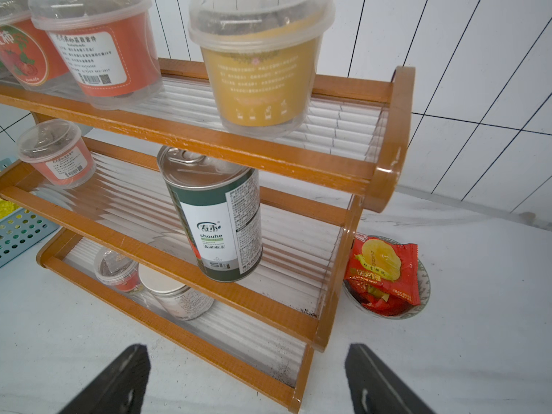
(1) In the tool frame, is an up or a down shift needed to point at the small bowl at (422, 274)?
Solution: down
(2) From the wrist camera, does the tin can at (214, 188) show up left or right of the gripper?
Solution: left
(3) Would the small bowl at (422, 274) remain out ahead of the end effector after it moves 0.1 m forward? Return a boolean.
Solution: true
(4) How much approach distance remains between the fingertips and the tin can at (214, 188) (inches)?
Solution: 3.7 in
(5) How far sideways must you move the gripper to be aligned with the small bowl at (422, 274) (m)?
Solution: right: 0.243 m
